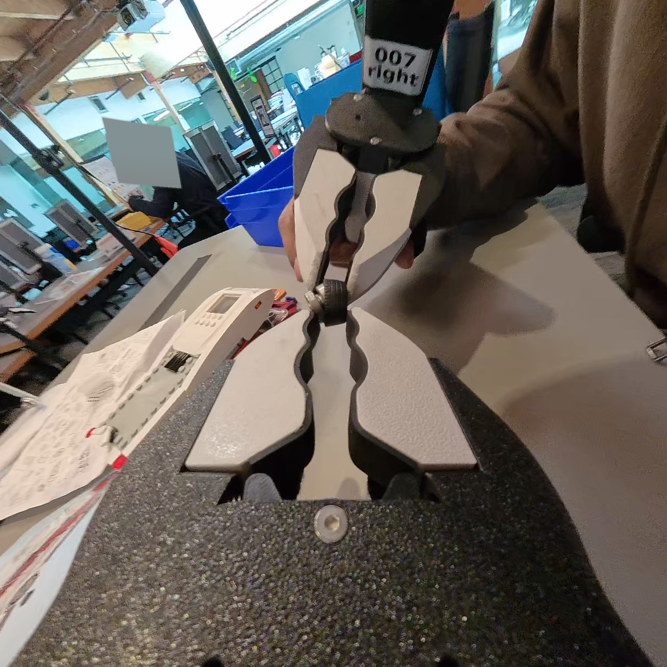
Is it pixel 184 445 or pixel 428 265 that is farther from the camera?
pixel 428 265

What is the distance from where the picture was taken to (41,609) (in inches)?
6.05

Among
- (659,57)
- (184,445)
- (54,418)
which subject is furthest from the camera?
(54,418)

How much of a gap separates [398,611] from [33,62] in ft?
25.848

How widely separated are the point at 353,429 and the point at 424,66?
211mm

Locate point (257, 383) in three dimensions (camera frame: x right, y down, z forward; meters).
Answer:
(-0.023, 0.015, 0.085)

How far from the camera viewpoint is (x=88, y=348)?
53.4cm

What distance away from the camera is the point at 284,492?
18.9 cm

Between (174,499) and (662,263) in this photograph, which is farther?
(662,263)

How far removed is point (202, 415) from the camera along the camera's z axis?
0.075m

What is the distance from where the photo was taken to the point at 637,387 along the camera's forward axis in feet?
0.509

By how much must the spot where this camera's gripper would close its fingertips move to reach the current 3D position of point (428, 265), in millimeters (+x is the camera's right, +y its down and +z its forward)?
(103, -63, 158)

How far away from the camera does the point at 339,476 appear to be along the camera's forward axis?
7.32 inches

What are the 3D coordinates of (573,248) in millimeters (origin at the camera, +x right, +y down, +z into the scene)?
(206, -73, 240)

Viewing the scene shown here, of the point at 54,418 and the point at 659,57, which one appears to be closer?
the point at 659,57

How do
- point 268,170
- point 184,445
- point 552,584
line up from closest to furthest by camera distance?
point 552,584, point 184,445, point 268,170

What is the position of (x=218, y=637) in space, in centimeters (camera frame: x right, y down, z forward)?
(-1.6, 4.1, 3.8)

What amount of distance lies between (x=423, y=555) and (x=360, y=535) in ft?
0.035

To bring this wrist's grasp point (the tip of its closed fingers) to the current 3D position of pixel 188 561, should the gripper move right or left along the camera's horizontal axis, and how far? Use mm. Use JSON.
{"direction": "left", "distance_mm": 23}

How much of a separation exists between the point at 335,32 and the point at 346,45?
0.265 m

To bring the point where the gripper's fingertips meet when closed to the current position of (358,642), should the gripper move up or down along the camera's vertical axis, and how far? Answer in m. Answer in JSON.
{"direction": "down", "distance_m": 0.052}

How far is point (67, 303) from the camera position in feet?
4.697

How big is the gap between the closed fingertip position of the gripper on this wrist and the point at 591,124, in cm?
25.8

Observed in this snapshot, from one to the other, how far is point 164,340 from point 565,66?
1.669 feet

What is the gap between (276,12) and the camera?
15.448ft

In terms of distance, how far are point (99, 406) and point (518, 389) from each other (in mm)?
435

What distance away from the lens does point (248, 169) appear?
4378mm
